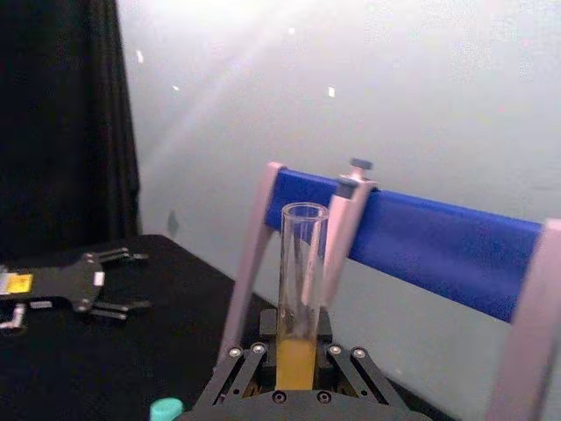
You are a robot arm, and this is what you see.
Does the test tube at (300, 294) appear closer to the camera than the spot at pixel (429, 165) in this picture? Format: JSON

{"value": true}

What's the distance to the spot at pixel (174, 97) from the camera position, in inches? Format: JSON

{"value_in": 30.4}

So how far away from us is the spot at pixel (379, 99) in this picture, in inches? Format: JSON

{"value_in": 16.2}

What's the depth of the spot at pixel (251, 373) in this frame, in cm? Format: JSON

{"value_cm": 12.2}

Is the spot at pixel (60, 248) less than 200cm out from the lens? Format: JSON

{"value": true}

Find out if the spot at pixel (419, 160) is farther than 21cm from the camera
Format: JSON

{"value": true}

